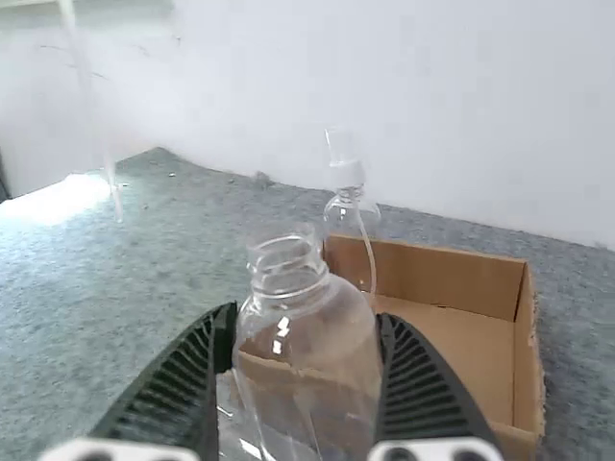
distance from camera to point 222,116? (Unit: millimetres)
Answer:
Point 222,116 sits about 593 mm away.
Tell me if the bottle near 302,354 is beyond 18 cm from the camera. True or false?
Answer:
false
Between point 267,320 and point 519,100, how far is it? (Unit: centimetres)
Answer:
I'd say 35.9 cm.
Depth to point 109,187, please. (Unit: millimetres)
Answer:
Around 589 mm.
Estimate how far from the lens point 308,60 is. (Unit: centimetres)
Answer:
Maybe 48.4 cm.
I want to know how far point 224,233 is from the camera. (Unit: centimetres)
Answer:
The depth is 46.4 cm.
